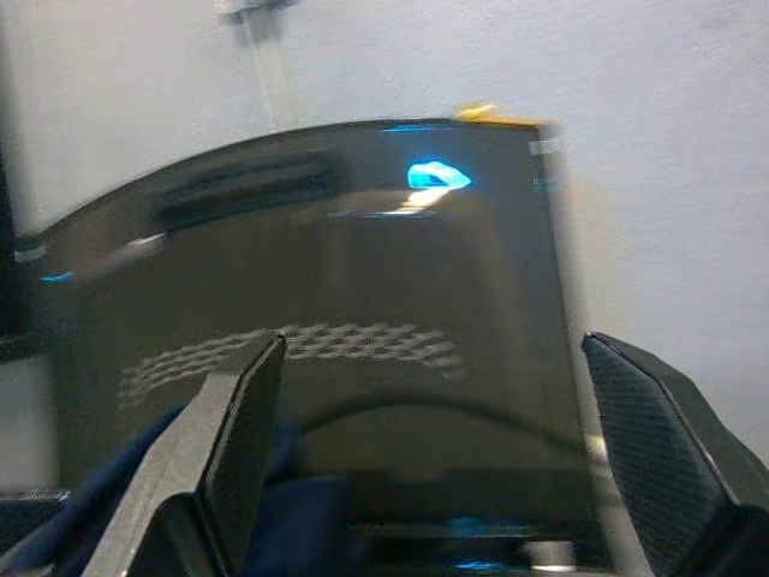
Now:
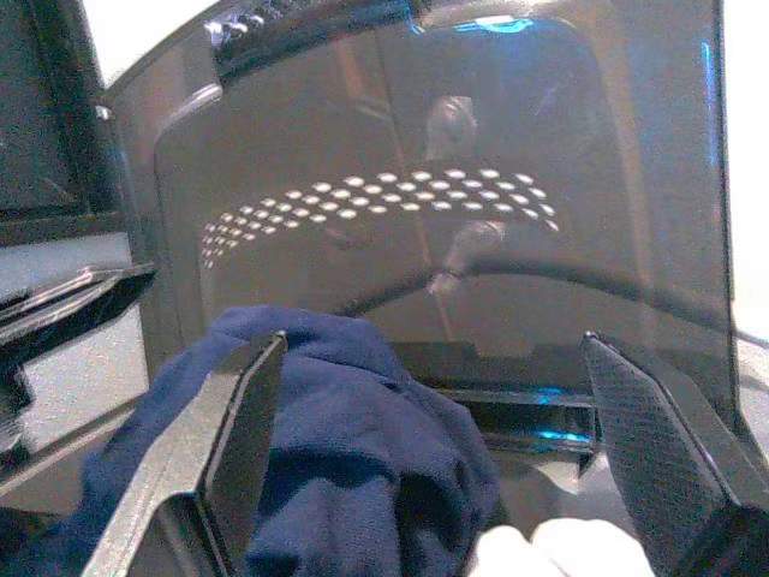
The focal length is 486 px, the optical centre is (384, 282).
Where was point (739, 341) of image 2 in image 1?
[592, 467]
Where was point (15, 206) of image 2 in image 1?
out of view
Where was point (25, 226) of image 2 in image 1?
out of view
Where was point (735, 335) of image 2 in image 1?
[589, 462]
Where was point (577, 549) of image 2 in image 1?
out of view
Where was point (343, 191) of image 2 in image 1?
hidden
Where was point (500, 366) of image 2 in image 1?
[411, 492]
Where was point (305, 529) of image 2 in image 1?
out of view
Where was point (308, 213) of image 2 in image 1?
hidden
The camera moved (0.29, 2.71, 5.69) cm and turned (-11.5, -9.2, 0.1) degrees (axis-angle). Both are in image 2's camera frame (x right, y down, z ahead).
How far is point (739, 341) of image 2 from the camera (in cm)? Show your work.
Same point in image 1: (592, 467)
Lens distortion: small
Corrected for the turn = (592, 467) rotated by (11.5, 9.2, -0.1) degrees = (677, 372)
Disparity in x = 677 − 739 = -62 px
Pixels from centre = 677 − 384 = 293 px
Depth = (focal length × move right − pixels from centre × move ahead) / disparity = (486 × 0.29 − 293 × 5.69) / (-62) = (140.94 − 1667.17) / (-62) = -1526.23 / (-62) = 24.6 cm
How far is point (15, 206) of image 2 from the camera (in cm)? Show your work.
Same point in image 1: out of view, so can't triangulate
Depth by eye ≈ 52.3 cm
